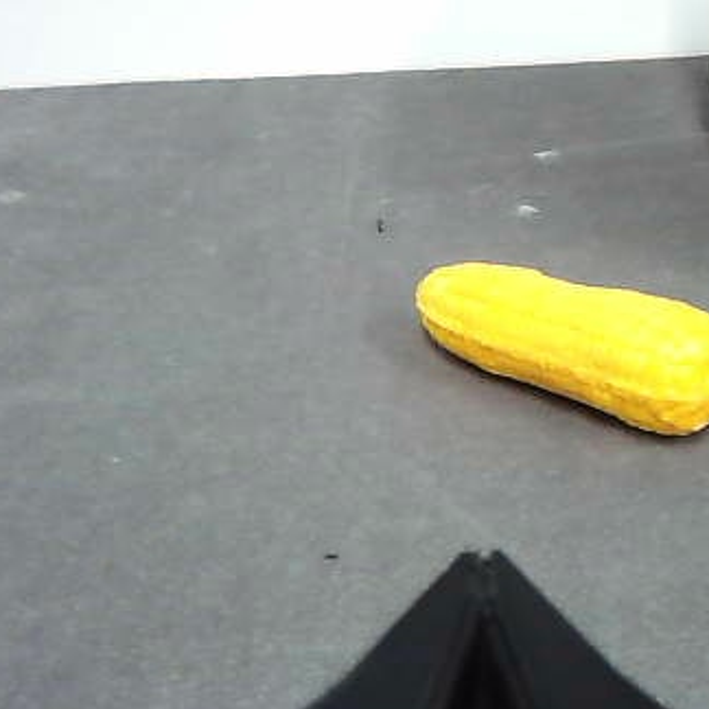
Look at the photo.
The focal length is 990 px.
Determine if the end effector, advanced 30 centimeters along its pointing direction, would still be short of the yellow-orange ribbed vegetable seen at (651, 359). no
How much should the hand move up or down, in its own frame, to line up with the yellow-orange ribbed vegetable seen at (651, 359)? Move the gripper 0.036 meters down.
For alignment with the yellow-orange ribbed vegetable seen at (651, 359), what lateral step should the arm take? 0.055 meters right, approximately.
